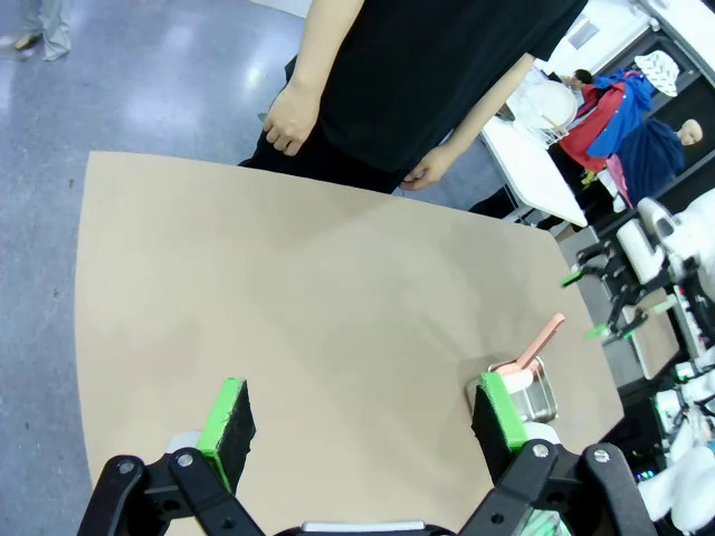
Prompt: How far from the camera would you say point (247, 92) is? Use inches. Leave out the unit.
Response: 76.3

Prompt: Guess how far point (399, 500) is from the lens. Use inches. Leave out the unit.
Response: 17.4

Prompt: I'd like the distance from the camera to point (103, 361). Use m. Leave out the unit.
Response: 0.335

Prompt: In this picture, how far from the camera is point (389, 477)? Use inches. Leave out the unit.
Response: 17.9

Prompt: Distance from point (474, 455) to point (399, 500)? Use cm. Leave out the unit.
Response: 16.1

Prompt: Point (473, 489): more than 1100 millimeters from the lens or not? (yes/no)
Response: no

